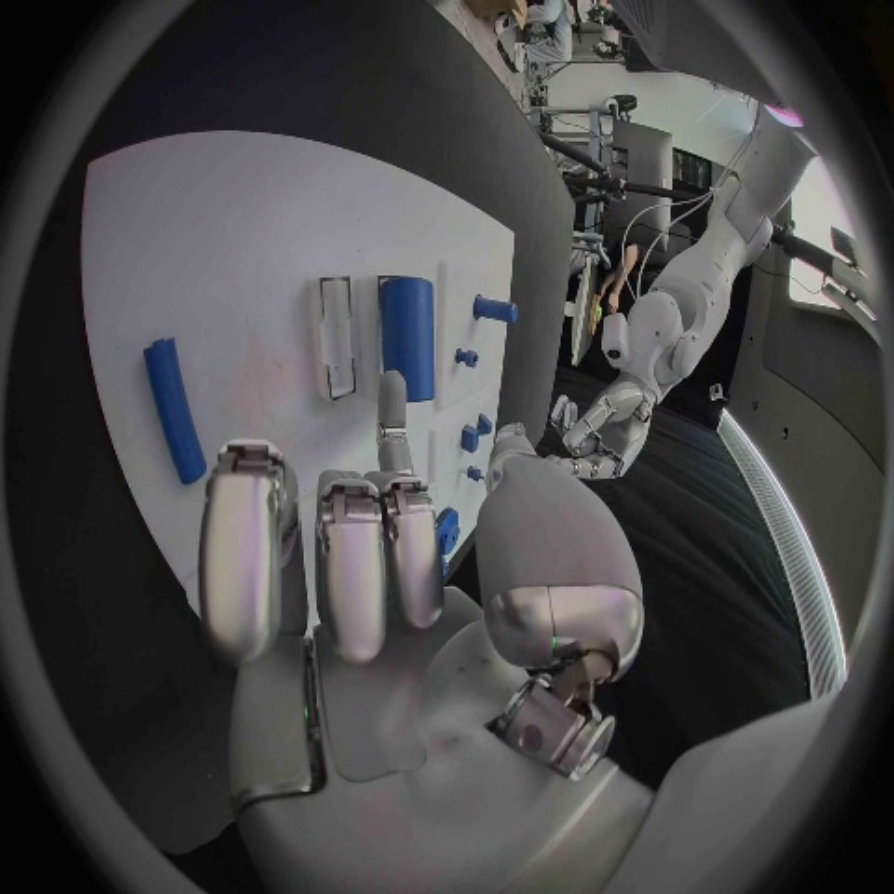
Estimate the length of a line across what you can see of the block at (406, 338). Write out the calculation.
Real size: about 3.0 cm
Endpoints: (382, 339), (432, 338)
Size in the image = sqrt((432 - 382)^2 + (339 - 338)^2) = 50 px
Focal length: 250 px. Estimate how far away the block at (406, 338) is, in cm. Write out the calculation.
Depth = focal length * real size / size in the image = 250 * 3.0 / 50 = 15.0 cm
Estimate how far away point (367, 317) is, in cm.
13.5
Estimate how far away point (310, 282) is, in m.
0.114
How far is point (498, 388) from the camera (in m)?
0.346
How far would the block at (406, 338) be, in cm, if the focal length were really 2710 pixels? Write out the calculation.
Depth = focal length * real size / size in the image = 2710 * 3.0 / 50 = 162.6 cm
